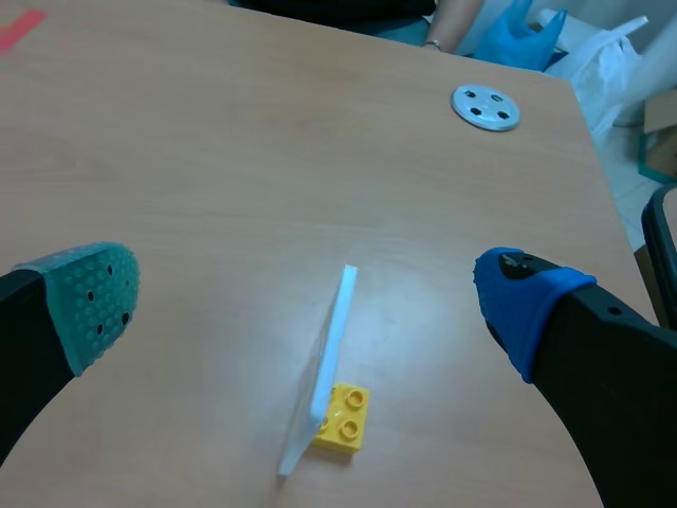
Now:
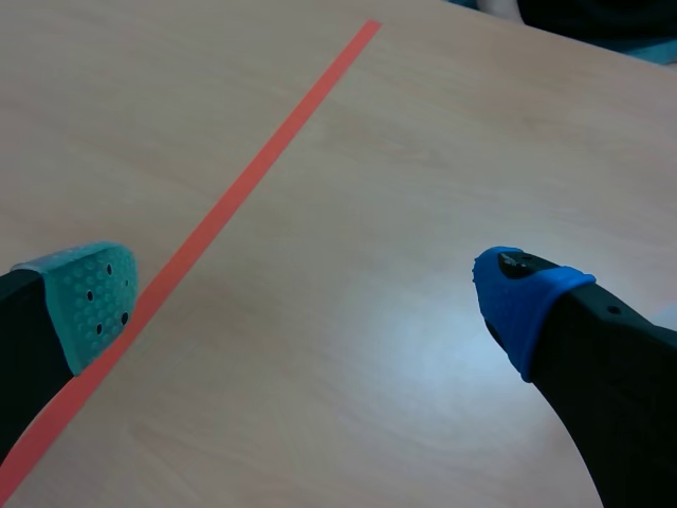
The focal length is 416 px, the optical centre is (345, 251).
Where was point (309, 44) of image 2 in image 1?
out of view
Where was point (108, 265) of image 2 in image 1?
on the gripper
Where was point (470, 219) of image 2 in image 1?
[136, 242]
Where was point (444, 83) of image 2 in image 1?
[120, 79]
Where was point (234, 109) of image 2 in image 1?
out of view
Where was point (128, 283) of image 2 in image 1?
on the gripper
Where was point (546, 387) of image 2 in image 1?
on the gripper
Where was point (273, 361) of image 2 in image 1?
out of view
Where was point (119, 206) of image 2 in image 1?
out of view
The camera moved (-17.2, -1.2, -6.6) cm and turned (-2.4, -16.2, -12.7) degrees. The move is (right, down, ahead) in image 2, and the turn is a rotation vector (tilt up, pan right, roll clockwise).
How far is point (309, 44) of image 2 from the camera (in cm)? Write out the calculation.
In image 1: out of view, so can't triangulate
Depth by eye: about 50.4 cm
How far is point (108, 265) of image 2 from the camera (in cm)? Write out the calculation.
In image 1: it moves with the camera, so can't triangulate
Depth by eye: about 9.7 cm
